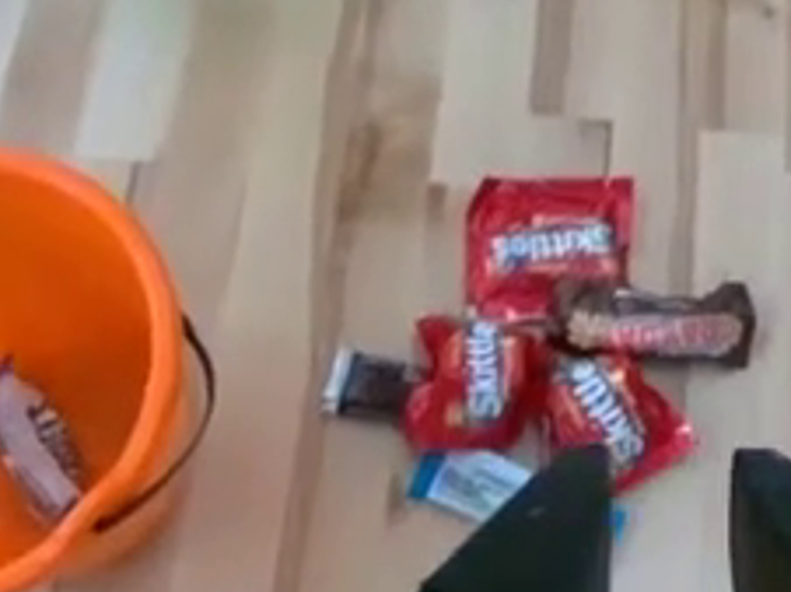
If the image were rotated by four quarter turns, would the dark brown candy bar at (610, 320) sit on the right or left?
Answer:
right
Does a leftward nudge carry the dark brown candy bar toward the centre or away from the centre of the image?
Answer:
toward the centre
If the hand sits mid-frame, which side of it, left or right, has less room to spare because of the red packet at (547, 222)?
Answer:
right
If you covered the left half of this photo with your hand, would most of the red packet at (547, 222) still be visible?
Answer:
yes
